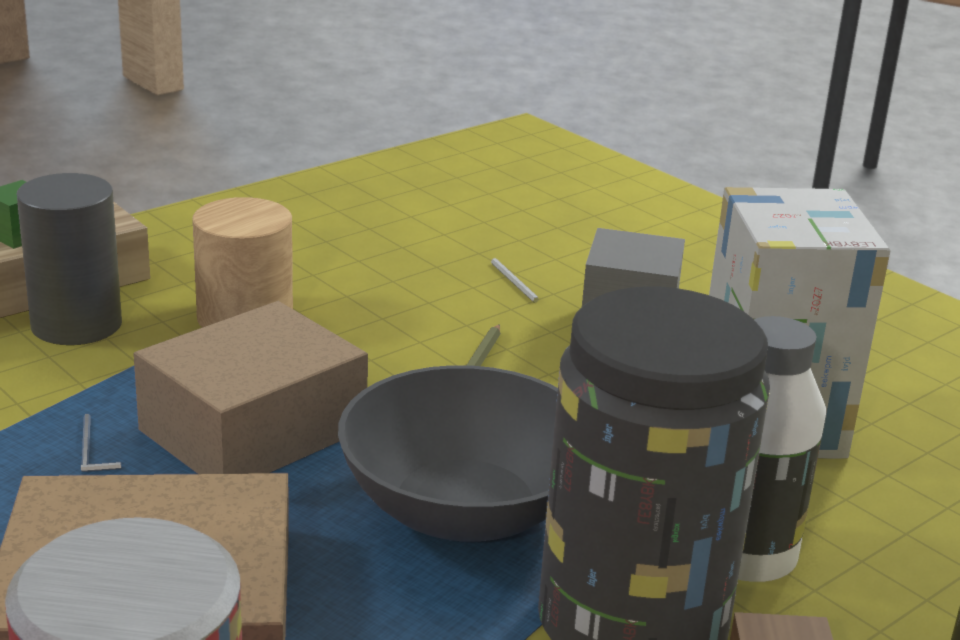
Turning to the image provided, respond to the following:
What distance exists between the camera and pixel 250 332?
75.2 cm

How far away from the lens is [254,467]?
71.3 centimetres

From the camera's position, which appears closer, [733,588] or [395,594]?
[733,588]

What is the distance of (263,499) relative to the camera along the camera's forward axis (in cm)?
64.7

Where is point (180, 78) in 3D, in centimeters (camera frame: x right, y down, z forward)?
(-60.7, -48.9, 296.5)

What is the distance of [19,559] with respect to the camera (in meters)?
0.60

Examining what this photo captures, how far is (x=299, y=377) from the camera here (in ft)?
2.34

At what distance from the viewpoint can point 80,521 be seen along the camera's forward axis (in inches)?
24.64

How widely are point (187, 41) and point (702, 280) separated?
2.53 m

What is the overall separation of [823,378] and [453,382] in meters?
0.19

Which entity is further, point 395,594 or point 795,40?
point 795,40

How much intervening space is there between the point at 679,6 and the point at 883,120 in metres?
1.10

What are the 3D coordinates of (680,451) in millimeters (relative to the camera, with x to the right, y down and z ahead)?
(75, 49, 544)

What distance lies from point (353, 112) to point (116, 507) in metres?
2.34

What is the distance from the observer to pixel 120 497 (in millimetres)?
643

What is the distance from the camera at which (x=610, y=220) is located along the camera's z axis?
101.9cm

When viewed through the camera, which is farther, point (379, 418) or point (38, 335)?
point (38, 335)
